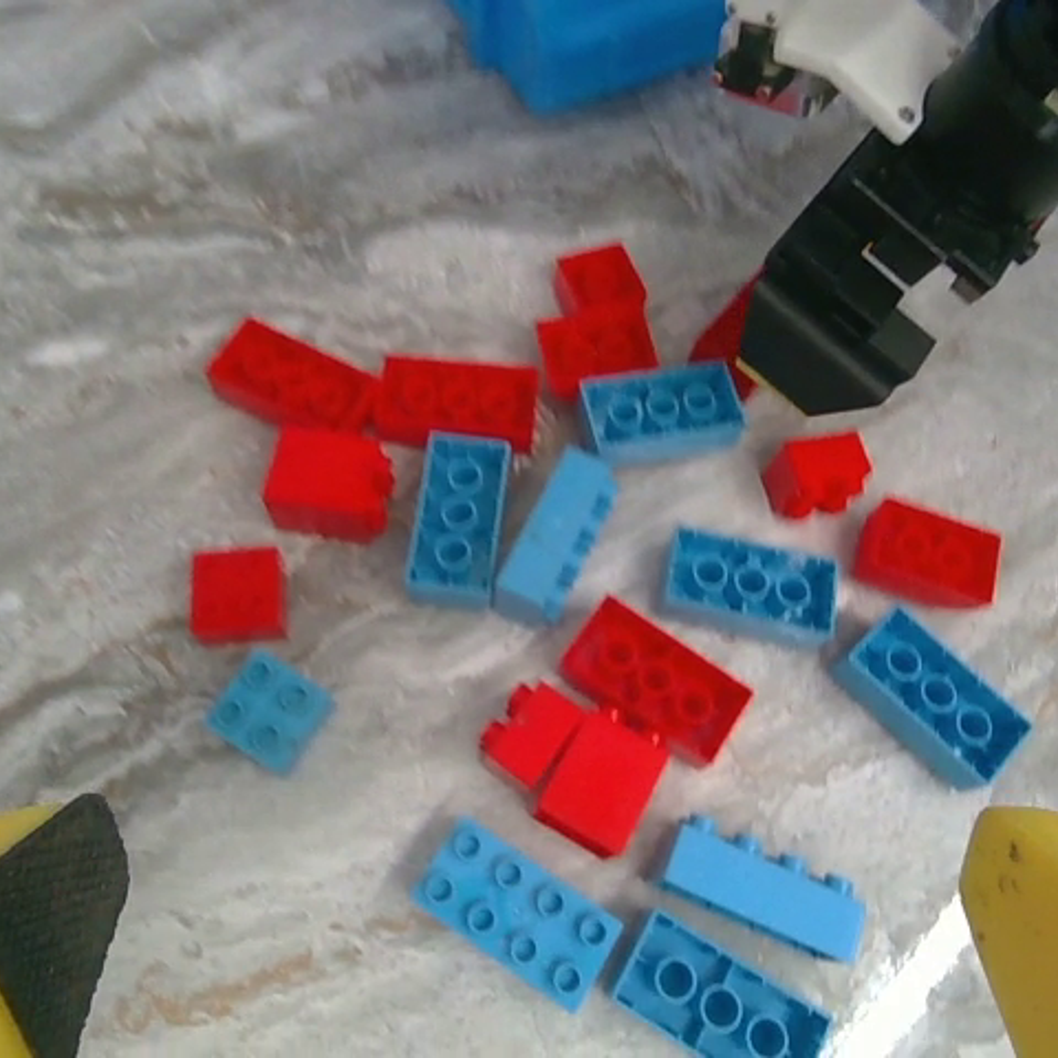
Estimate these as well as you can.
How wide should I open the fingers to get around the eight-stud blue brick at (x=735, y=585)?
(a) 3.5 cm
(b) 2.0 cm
a

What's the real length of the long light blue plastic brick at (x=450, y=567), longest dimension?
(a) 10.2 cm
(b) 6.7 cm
b

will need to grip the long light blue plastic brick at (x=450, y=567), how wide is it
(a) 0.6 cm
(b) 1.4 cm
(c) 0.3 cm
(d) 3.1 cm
d

